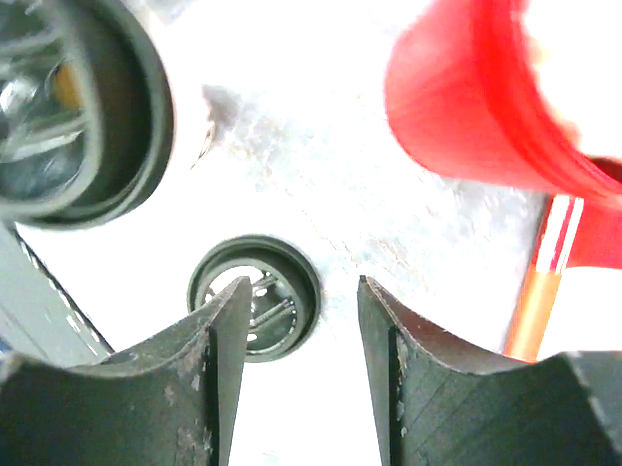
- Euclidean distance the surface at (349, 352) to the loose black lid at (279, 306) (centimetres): 6.7
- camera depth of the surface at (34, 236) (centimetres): 25.0
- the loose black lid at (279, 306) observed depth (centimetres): 24.2
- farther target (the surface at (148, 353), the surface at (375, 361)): surface at (375, 361)
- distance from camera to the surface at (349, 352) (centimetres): 26.9
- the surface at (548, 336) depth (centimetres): 26.2
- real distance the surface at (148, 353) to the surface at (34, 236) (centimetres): 22.9
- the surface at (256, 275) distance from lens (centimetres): 23.7
